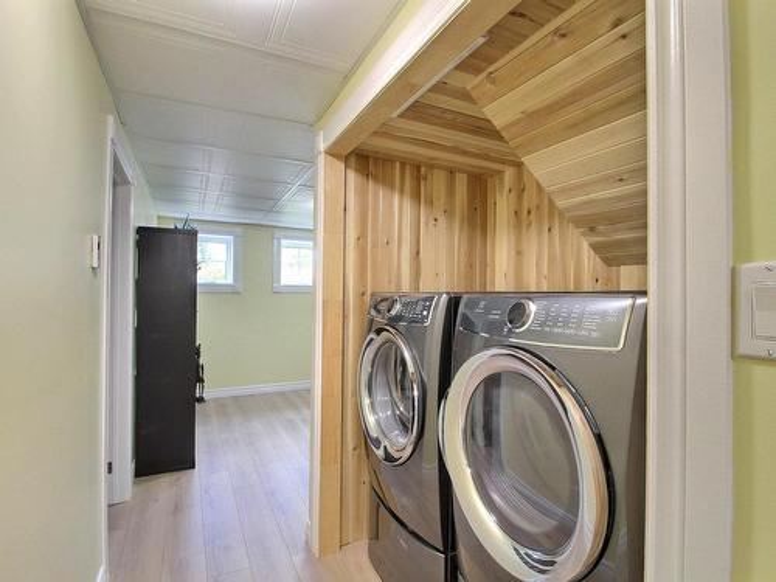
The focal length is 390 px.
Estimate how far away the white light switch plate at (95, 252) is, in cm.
153.1
